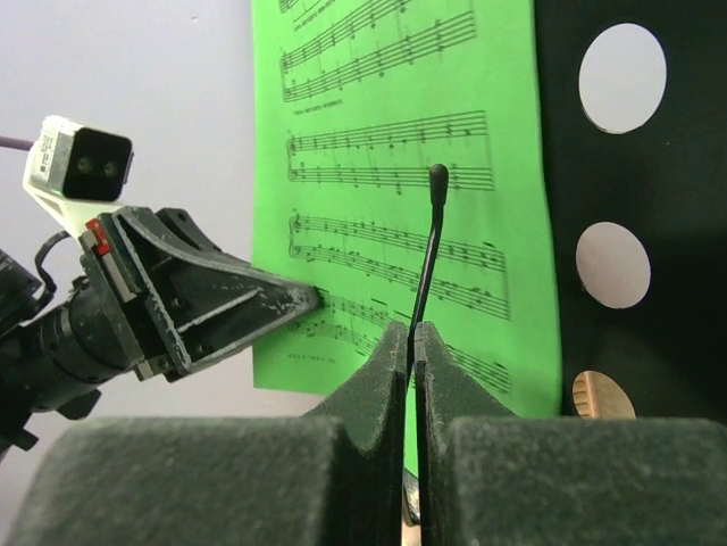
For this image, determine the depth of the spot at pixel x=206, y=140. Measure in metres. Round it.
0.71 metres.
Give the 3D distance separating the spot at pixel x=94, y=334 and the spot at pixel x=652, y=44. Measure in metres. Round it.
0.30 metres.
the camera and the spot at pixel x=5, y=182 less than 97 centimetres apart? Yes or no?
Yes.
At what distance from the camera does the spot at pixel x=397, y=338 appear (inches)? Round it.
5 inches.
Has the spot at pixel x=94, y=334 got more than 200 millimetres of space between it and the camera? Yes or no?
Yes.
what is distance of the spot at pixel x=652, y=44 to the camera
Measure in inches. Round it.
4 inches.
